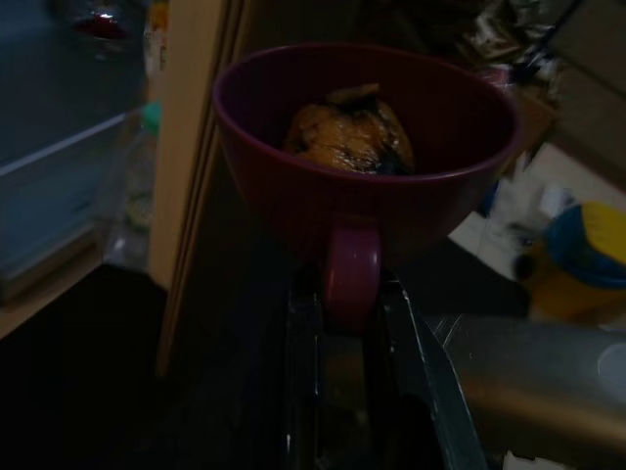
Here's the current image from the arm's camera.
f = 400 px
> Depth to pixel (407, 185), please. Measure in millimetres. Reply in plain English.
The camera sees pixel (407, 185) at a depth of 84 millimetres.
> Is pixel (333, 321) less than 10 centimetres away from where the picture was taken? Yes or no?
yes
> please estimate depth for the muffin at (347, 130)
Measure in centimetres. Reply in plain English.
Relative to the camera, the muffin at (347, 130) sits at a depth of 14.2 centimetres.
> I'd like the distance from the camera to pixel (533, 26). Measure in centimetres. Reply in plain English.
Pixel (533, 26) appears at a camera distance of 109.3 centimetres.
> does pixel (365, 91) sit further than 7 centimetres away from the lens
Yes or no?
yes
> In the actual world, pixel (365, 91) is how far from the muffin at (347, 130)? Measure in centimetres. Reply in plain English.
The segment joining pixel (365, 91) and the muffin at (347, 130) has a length of 2.5 centimetres.
